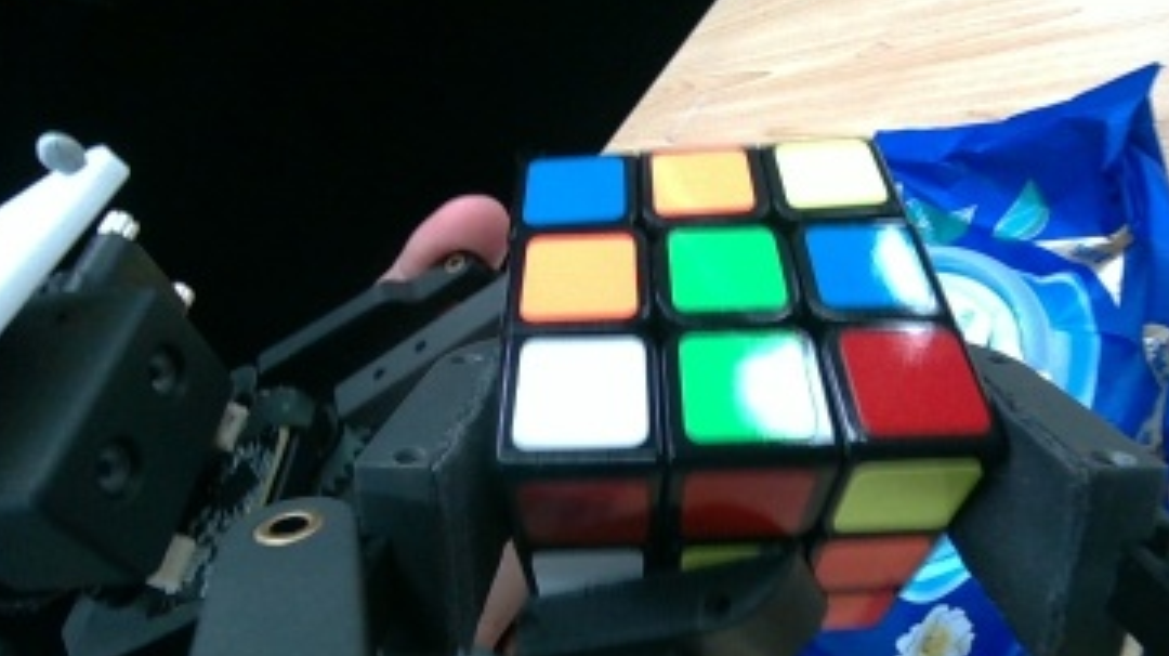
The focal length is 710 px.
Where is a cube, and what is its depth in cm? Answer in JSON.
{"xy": [741, 345], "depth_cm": 7.9}
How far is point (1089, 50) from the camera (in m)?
0.271
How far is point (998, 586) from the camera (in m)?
0.080
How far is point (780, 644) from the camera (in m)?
0.093
